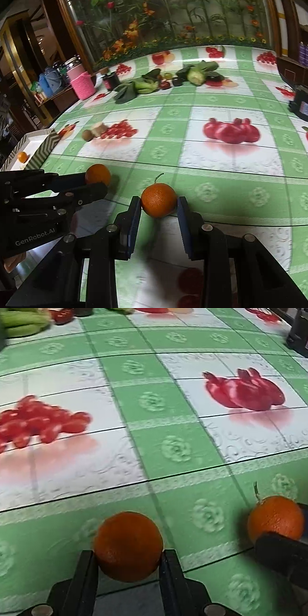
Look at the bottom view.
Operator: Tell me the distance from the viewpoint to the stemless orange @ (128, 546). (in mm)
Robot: Approximately 111 millimetres.
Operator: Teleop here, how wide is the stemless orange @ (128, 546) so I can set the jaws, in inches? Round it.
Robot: Something like 1 inch.
